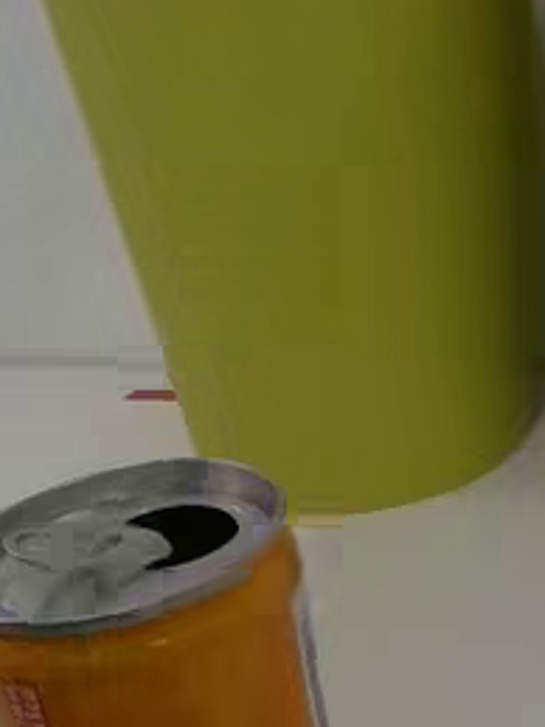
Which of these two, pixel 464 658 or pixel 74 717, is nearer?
pixel 74 717

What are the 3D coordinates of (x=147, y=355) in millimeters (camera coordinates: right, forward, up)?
(-79, 711, 3)

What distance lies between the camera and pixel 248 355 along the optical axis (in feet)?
1.47

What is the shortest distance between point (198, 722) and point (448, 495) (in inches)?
13.02

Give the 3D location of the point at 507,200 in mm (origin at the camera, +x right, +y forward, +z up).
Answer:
(93, 450, 63)

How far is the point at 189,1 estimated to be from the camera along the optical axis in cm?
39.0

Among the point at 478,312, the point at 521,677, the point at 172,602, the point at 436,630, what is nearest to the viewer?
the point at 172,602

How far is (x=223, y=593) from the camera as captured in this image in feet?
0.47

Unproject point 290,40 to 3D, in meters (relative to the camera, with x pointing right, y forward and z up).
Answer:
(0.006, 0.392, 0.107)

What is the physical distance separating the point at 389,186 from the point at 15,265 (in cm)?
37.5

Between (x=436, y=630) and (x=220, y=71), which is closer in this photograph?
(x=436, y=630)

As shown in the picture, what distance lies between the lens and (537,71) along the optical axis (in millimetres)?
499

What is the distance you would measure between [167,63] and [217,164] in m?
0.04

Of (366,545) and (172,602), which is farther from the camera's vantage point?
(366,545)

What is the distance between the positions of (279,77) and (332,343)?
10.1cm

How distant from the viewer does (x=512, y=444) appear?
49.0 centimetres

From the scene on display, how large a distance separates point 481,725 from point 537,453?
0.20m

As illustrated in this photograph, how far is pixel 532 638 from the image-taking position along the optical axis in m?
0.35

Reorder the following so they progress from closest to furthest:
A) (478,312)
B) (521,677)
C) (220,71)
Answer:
1. (521,677)
2. (220,71)
3. (478,312)

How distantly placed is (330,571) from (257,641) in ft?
0.91

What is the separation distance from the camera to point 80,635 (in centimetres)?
14.2

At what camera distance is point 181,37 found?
39.8cm

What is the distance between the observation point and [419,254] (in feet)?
1.40
